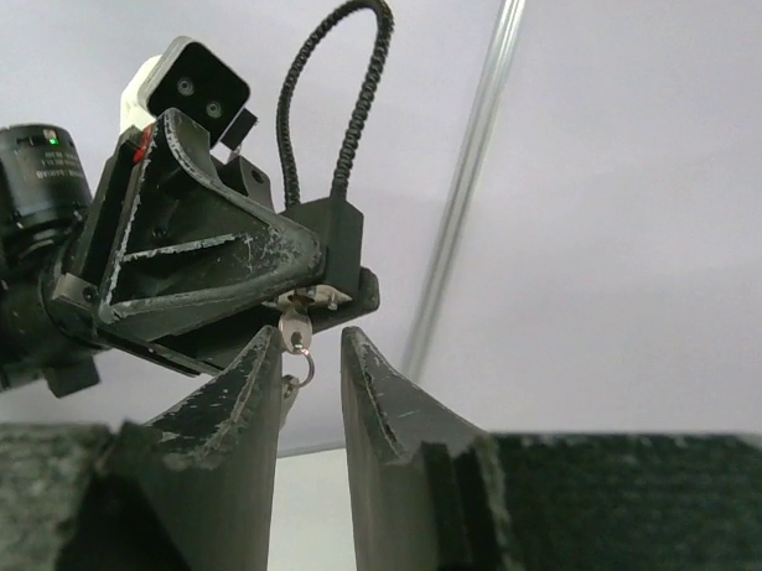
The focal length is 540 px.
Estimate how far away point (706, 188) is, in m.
0.657
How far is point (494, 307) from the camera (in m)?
0.916
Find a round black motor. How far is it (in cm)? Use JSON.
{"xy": [20, 186], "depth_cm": 26.1}
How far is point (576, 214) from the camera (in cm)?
79.8
